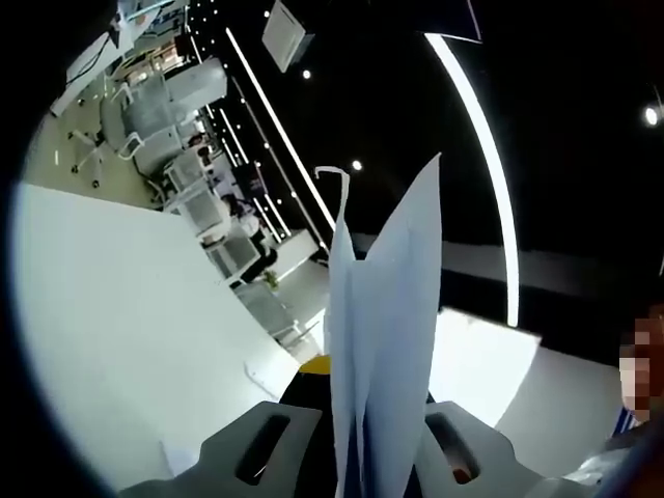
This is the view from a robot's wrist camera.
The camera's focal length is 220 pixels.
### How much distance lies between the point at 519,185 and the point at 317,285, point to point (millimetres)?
~5251 mm

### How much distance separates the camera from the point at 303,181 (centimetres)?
Maybe 502.6 cm.

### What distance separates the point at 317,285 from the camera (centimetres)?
It's roughly 589.3 cm from the lens.

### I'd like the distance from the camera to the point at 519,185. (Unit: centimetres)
It's about 158.8 cm away.

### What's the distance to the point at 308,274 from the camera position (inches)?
Estimated at 260.3 in.

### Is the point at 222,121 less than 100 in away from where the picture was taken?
no

